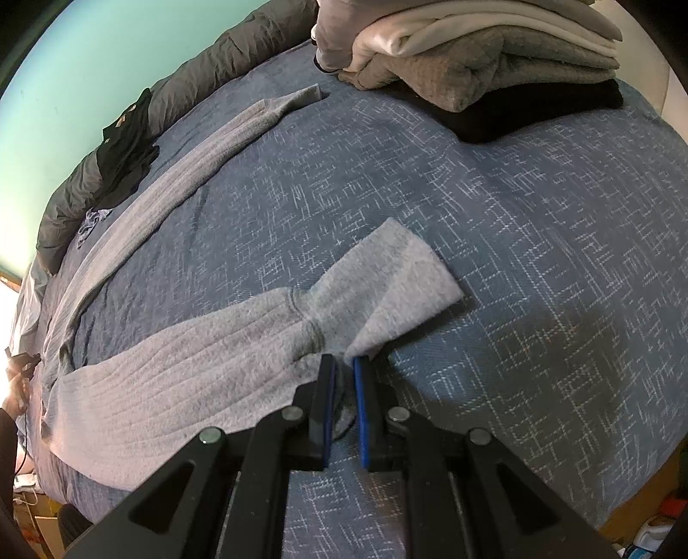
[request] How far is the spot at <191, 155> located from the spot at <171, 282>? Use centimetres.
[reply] About 25.3 cm
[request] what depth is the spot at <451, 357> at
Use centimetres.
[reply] About 11.2 cm
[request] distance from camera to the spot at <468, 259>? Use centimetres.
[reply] About 12.6 cm
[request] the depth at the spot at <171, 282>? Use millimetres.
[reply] About 249 mm
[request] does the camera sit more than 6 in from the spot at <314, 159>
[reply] Yes
